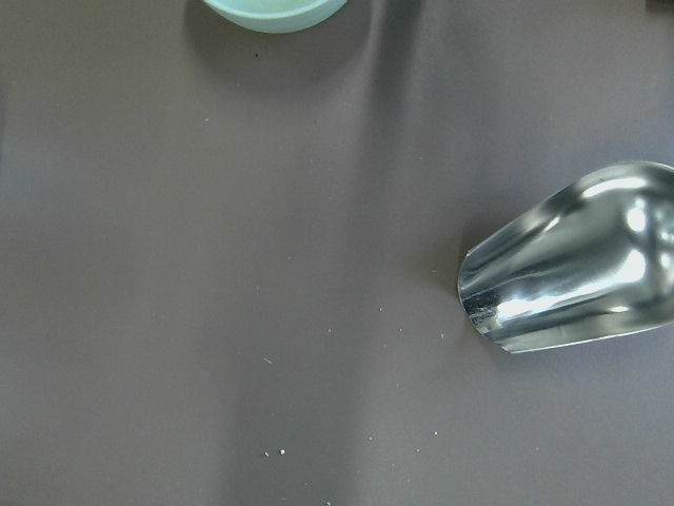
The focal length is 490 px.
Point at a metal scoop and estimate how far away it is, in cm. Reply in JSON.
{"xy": [575, 274], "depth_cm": 28.7}
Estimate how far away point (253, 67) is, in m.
0.348
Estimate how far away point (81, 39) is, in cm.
36.1
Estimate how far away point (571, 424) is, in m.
0.311
